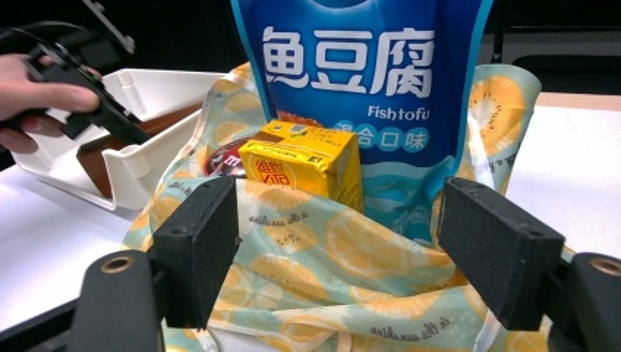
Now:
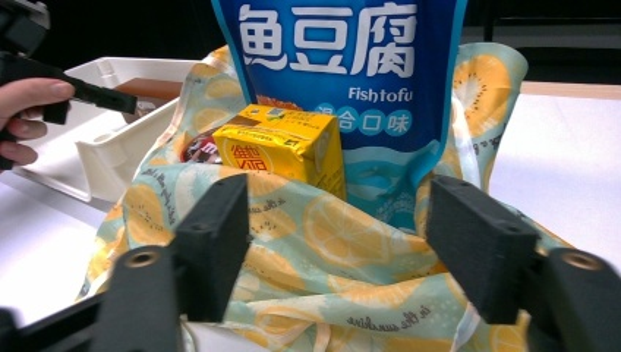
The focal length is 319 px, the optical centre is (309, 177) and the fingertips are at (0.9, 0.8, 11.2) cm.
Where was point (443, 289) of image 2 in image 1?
[461, 302]
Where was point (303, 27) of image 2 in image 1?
[325, 48]
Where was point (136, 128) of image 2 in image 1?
[160, 140]
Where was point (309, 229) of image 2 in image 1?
[331, 242]
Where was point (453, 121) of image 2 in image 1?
[469, 139]
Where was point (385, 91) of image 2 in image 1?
[404, 110]
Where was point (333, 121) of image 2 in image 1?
[353, 137]
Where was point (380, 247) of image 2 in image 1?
[399, 259]
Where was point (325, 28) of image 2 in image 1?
[345, 50]
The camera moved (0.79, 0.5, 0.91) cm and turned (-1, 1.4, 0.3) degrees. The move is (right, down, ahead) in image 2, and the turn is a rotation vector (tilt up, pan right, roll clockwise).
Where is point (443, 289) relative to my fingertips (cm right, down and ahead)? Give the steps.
In image 1: (461, 302)
Lens distortion: small
With the camera's turn undone = (461, 302) rotated by (1, -1.4, -0.3) degrees = (451, 294)
Parallax in x = 451 − 443 = 8 px, too small to triangulate
Estimated depth ≈ 13.1 cm
Right of the camera = (x − centre x) × depth / focal length = (443 − 309) × 13.1 / 319 = 5.5 cm
Down from the camera = (y − centre y) × depth / focal length = (289 − 177) × 13.1 / 319 = 4.6 cm
From the fingertips = (right, down, depth) − fingertips = (5.5, 4.6, 13.1) − (0.9, 0.8, 11.2) = (4.6, 3.8, 1.9) cm
Between the fingers? no
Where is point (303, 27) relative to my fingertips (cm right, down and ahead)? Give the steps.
In image 1: (325, 48)
Lens distortion: small
With the camera's turn undone = (325, 48) rotated by (1, -1.4, -0.3) degrees = (317, 42)
Parallax in y = 42 − 27 = 15 px
Pixels from centre = 42 − 177 = -135 px
Depth = (focal length × move down − pixels from centre × move ahead) / parallax = (319 × 0.5 − (-135) × 0.91) / 15 = (159.5 − (-122.85)) / 15 = 282.35 / 15 = 18.8 cm
Right of the camera = (x − centre x) × depth / focal length = (303 − 309) × 18.8 / 319 = -0.4 cm
Down from the camera = (y − centre y) × depth / focal length = (27 − 177) × 18.8 / 319 = -8.8 cm
From the fingertips = (right, down, depth) − fingertips = (-0.4, -8.8, 18.8) − (0.9, 0.8, 11.2) = (-1.3, -9.6, 7.6) cm
Between the fingers? no
